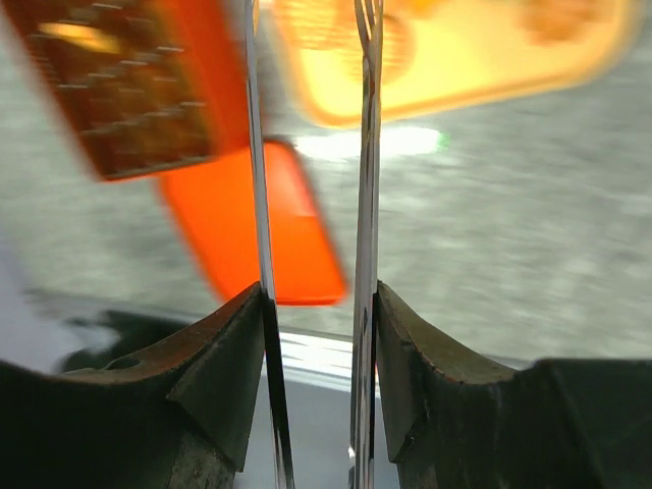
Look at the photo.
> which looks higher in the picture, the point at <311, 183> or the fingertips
The point at <311, 183>.
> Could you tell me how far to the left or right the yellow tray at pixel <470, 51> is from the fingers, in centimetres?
9.5 to the right
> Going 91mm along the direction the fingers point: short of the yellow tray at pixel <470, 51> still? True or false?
True.
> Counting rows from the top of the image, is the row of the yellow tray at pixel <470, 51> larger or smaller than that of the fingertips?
Smaller.
